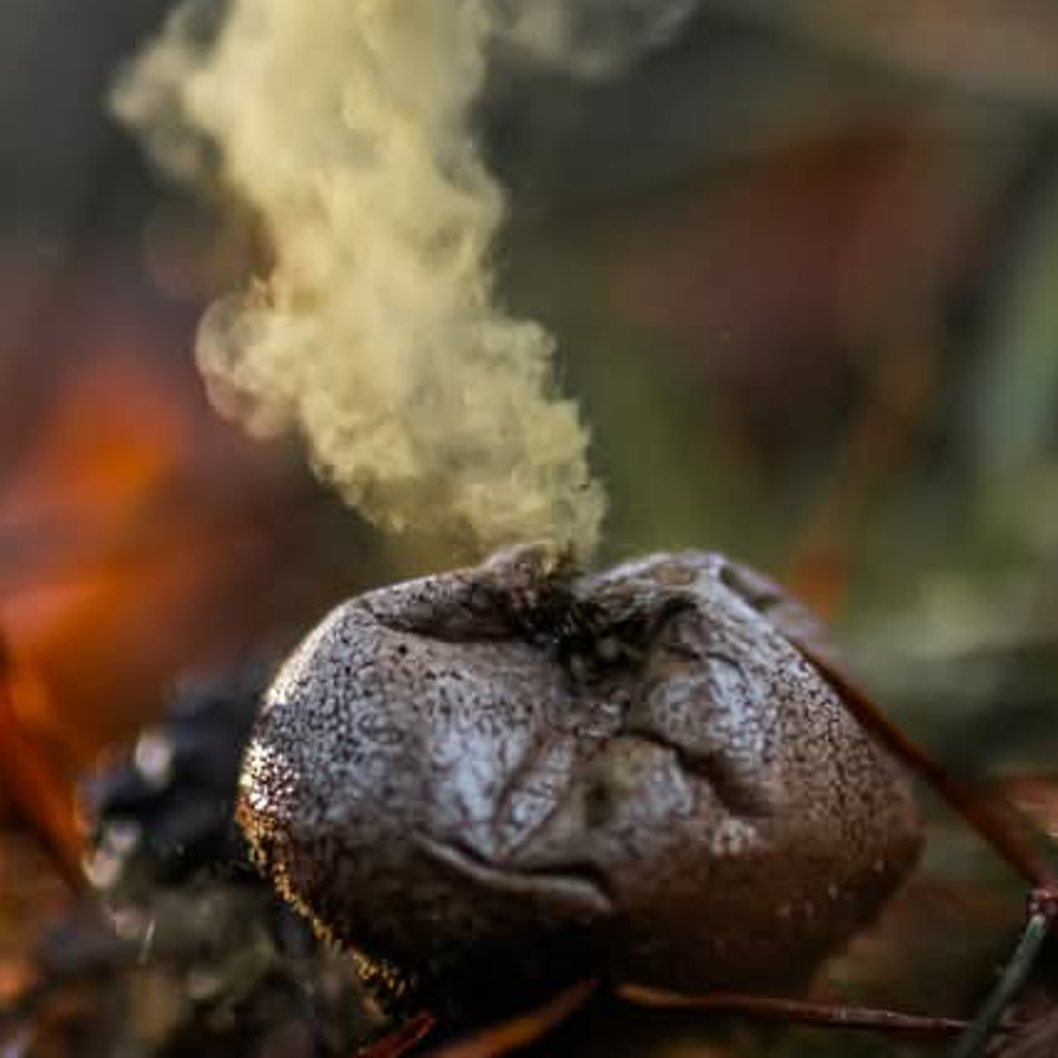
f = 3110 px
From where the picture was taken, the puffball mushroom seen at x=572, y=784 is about fifteen centimetres away.
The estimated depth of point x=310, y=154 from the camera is seventeen centimetres.
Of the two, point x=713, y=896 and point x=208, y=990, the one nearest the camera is point x=713, y=896.
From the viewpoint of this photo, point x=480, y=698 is fifteen centimetres away.
